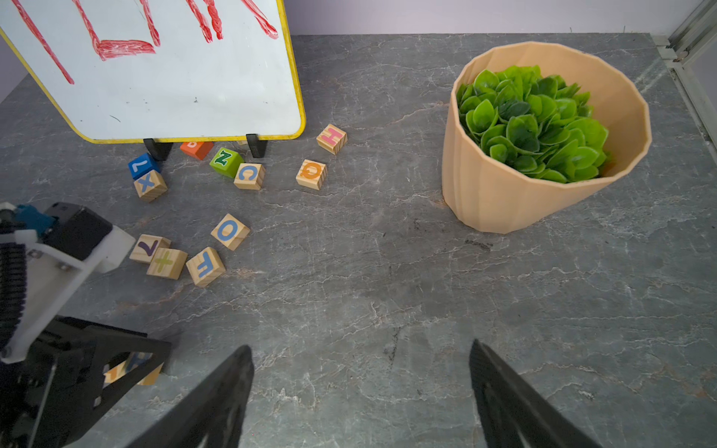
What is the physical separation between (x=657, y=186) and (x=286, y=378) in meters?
0.444

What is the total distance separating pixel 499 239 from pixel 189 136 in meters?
0.409

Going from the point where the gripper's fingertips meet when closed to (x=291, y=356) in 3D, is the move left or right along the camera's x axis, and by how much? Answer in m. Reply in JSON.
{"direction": "left", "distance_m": 0.068}

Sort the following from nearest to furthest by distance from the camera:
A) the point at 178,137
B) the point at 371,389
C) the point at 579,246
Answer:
1. the point at 371,389
2. the point at 579,246
3. the point at 178,137

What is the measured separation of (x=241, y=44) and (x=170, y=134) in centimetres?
16.4

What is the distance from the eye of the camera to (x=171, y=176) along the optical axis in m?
0.353

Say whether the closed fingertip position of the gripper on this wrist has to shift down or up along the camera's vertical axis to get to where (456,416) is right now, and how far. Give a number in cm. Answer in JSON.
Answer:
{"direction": "down", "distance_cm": 10.8}

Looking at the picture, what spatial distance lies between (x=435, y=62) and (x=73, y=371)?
0.503 metres

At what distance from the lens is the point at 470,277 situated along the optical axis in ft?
0.856

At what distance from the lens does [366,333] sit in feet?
0.817

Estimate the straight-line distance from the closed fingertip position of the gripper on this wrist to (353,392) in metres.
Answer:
0.167

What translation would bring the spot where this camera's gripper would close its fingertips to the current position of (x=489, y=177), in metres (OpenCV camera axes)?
(0.096, -0.079, 0.092)

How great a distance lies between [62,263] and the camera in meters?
0.166

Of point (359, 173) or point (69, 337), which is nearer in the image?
point (69, 337)

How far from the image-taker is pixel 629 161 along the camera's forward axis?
0.555 feet

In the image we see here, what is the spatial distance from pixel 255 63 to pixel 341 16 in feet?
0.764

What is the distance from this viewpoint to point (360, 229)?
0.964 ft

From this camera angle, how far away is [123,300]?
28.6cm

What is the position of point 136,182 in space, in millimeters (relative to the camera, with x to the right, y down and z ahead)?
(-298, -45, 334)

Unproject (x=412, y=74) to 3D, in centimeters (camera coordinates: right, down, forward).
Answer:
(8.2, -20.9, 39.1)

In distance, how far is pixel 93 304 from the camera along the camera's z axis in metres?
0.287

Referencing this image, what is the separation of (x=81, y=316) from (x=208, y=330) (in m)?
0.157

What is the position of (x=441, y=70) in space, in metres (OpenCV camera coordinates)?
(0.128, -0.214, 0.390)

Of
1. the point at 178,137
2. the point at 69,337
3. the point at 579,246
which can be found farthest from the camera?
the point at 178,137

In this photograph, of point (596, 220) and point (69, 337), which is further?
point (596, 220)

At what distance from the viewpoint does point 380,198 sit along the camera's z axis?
308 millimetres

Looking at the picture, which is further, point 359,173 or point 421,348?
point 359,173
